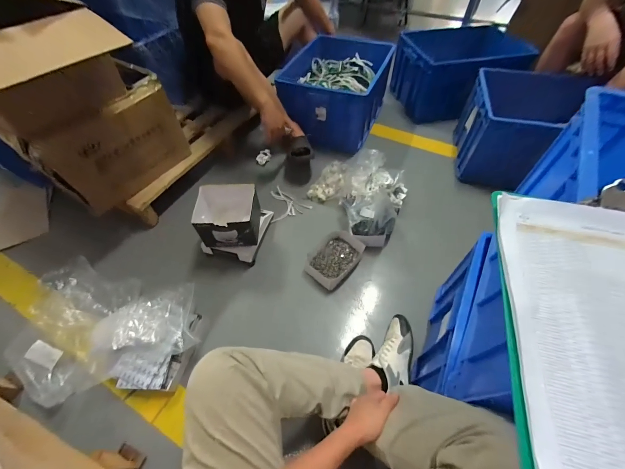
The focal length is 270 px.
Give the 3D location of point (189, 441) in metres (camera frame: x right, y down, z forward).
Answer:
(-0.196, 0.330, 0.430)

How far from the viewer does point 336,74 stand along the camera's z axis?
4.345ft

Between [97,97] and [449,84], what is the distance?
1.365m

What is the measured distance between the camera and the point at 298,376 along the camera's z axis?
21.29 inches

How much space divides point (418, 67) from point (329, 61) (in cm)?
43.4

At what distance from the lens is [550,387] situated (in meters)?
0.203

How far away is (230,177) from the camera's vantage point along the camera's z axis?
1.213 m

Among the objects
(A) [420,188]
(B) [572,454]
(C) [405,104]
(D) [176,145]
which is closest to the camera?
(B) [572,454]

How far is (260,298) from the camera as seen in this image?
2.838ft

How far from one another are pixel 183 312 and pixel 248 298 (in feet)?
0.618

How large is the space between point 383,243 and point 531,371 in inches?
29.48

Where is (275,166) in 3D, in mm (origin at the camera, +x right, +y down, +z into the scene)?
(-165, -303, 1206)

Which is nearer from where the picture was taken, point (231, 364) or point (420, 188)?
point (231, 364)

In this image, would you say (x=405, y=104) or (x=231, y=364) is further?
(x=405, y=104)

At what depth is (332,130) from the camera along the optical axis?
119.1cm

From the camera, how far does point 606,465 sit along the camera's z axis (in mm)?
179

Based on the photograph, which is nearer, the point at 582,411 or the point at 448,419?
the point at 582,411

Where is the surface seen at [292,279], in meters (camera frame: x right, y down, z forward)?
(-0.066, 0.151, 0.898)

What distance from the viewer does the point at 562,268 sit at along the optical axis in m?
0.259

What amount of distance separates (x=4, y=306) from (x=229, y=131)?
102.2cm

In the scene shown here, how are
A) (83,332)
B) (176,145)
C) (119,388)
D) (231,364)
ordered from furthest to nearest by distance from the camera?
(176,145) > (83,332) > (119,388) > (231,364)

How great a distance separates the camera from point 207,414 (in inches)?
17.10

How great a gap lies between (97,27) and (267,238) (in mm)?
714
